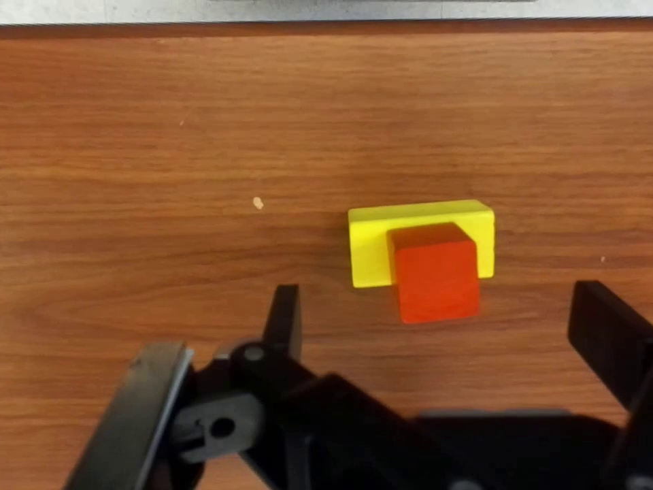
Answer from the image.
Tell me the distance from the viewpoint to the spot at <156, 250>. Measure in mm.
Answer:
Estimated at 250 millimeters.
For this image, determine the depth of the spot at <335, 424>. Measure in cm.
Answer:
8.4 centimeters or so.
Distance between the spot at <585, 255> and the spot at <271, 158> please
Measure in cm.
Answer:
About 16.2 centimeters apart.
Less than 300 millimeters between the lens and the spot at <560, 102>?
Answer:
Yes.
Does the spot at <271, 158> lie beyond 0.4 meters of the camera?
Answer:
No.
